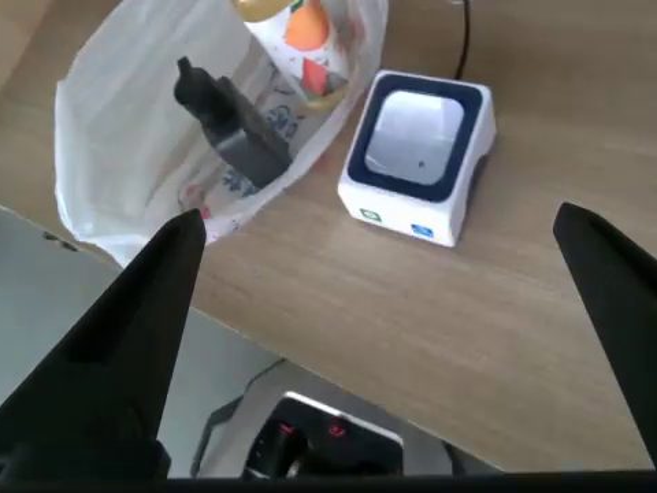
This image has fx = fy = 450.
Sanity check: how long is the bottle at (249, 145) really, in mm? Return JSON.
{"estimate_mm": 119}

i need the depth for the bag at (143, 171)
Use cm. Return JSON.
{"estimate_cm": 46.1}

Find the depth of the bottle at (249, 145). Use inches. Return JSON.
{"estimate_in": 14.2}

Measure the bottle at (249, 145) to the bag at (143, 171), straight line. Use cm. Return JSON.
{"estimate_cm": 16.5}

